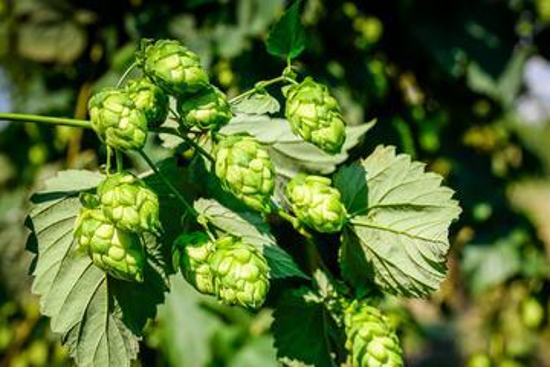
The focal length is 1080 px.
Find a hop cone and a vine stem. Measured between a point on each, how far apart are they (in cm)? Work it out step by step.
Hop cone: pixel (246, 170), depth: about 42.4 cm
Vine stem: pixel (168, 184), depth: about 46.3 cm
Offset in the image plane: about 3.6 cm
Depth offset = 46.3 - 42.4 = 3.9 cm
Total distance = sqrt(offset in the image plane^2 + depth offset^2) = sqrt(3.6^2 + 3.9^2) = 5.3 cm
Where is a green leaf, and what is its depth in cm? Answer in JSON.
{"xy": [396, 224], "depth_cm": 47.6}
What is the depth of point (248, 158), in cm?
42.5
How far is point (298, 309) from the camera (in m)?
0.494
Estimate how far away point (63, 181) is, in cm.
47.0
